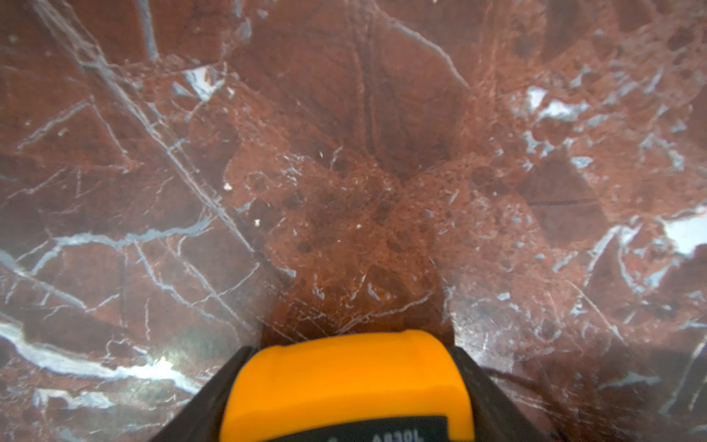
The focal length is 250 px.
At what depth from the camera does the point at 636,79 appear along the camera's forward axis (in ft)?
0.25

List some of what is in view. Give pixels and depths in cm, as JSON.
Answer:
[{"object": "orange multimeter", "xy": [346, 382], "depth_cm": 6.9}]

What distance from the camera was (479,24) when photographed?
0.248ft

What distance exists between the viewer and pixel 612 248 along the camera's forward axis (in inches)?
3.41

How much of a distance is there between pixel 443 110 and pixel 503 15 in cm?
3.0

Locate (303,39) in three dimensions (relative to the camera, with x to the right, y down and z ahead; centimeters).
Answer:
(-1.5, -5.4, 7.9)

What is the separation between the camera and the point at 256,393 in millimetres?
67

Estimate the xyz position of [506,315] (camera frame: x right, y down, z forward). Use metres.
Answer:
(0.058, 0.034, 0.093)

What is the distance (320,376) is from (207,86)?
9.3 centimetres

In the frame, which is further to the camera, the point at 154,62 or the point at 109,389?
the point at 109,389

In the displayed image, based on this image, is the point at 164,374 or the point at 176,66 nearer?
the point at 176,66

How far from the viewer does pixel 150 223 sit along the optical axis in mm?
93

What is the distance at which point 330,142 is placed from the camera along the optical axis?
8.4 cm

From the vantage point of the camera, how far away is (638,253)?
8.6cm

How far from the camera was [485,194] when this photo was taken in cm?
8.5

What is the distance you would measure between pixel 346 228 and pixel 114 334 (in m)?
0.11

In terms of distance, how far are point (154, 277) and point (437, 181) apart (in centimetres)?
11.3
